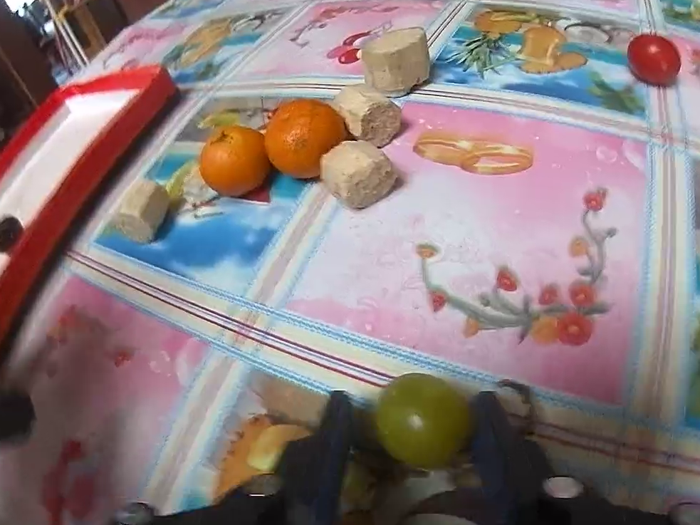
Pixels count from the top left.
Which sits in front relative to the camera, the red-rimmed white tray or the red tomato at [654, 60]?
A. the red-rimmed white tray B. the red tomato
B. the red tomato

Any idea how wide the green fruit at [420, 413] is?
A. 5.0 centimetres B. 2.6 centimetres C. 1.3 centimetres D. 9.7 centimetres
B. 2.6 centimetres

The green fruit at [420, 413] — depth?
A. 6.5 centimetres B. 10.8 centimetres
B. 10.8 centimetres

